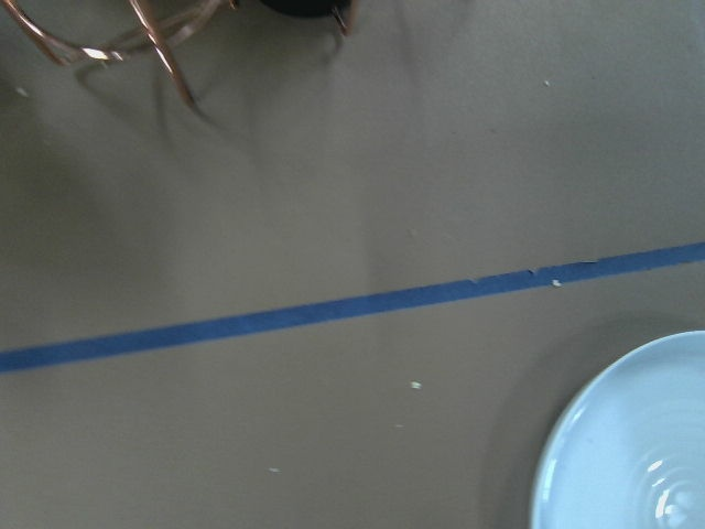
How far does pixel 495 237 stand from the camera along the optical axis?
26.4 centimetres

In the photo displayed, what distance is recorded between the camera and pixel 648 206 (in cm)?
27.8

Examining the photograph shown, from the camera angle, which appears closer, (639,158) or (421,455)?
(421,455)

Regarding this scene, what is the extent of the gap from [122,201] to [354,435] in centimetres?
15.6

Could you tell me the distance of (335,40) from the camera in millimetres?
264

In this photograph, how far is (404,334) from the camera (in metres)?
0.25

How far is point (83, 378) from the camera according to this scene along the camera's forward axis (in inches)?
9.09

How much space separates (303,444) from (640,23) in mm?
294

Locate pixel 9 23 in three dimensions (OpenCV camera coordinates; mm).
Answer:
(-164, -117, 243)

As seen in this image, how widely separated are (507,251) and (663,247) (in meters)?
0.09

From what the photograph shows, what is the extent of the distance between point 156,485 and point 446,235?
18.0 centimetres

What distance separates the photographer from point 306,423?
0.24 meters

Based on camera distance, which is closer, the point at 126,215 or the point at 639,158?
the point at 126,215

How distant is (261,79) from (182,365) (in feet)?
0.47

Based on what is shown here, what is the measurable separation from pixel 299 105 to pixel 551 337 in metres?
0.17

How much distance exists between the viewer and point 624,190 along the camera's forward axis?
0.28 m

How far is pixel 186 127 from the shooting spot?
0.817ft

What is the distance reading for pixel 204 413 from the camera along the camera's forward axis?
23.6cm

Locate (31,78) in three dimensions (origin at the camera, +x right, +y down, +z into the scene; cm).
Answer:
(-15.3, -9.0, 24.2)

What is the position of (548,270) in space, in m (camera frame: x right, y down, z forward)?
(0.101, 0.002, 0.266)
